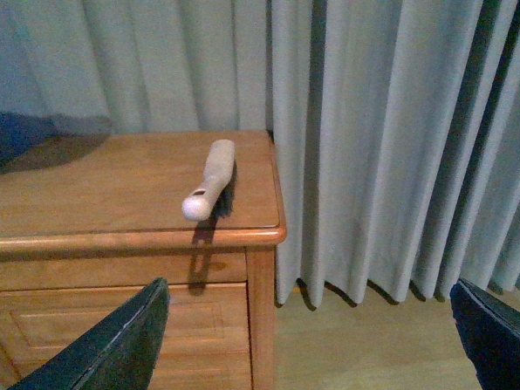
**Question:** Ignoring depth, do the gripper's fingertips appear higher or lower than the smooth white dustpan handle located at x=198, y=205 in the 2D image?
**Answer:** lower

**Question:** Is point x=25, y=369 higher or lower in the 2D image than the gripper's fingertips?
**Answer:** lower

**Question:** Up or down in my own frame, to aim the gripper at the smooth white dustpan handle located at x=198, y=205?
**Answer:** down

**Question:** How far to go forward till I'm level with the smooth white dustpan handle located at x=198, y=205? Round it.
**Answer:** 23 cm

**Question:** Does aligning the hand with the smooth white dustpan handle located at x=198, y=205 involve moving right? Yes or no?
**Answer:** no

